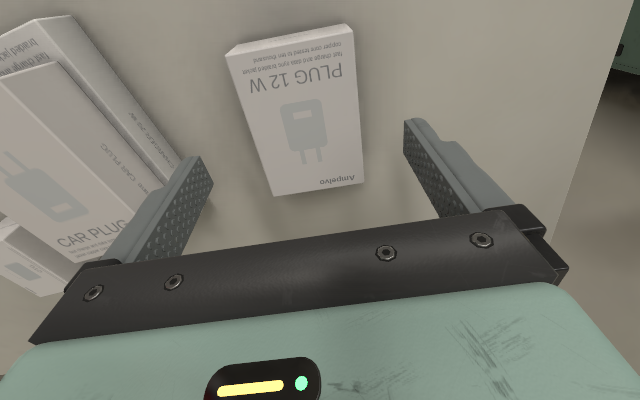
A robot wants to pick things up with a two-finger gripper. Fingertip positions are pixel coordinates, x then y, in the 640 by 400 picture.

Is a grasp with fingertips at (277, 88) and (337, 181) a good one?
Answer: No

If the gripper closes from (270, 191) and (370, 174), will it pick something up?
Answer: No

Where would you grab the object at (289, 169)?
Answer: [[245, 125], [367, 103]]

